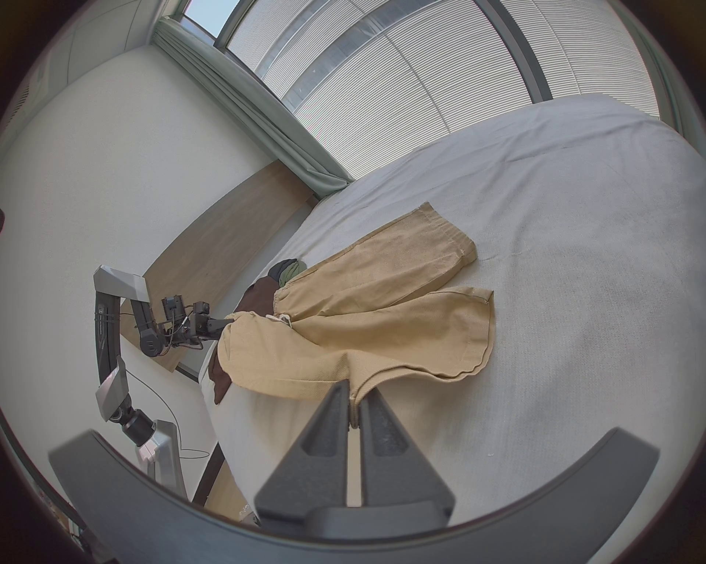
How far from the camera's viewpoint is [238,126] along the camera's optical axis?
1.03 meters

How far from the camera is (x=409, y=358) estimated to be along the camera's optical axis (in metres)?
0.20

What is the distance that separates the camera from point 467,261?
225 millimetres

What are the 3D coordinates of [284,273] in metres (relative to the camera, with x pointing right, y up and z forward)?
(-0.223, 0.032, 0.613)

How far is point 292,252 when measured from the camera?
33.78 inches

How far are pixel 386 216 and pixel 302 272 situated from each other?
0.28 metres

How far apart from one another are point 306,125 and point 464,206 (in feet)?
4.22

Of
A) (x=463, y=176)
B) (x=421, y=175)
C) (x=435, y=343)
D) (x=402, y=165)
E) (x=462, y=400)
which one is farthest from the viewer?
(x=402, y=165)

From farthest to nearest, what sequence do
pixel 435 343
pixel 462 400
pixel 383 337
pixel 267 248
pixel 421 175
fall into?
pixel 267 248 > pixel 421 175 > pixel 383 337 > pixel 435 343 > pixel 462 400

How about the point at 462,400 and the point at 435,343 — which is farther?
the point at 435,343

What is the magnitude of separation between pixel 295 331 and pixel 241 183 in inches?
46.96

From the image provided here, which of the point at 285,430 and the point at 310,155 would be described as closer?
the point at 285,430

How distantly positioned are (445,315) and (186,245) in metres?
1.17

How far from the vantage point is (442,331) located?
0.20 meters

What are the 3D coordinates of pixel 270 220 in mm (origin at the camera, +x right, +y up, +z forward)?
(-532, 414, 1163)

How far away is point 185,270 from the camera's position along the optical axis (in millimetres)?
781

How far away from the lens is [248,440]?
0.26 m

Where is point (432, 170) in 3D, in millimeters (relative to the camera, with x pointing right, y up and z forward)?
(266, 370, 540)

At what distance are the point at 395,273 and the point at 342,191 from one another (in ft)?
3.55

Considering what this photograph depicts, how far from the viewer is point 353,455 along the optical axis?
164mm

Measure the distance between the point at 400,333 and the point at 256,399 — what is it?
0.33 m

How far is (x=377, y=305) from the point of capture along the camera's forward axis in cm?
28.3
